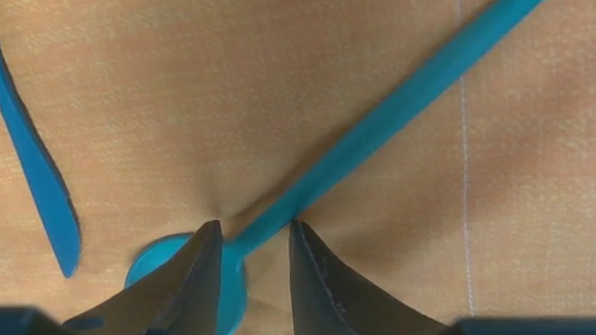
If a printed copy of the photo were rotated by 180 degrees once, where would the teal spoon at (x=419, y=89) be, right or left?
left
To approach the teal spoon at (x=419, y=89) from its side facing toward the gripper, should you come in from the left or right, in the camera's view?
left
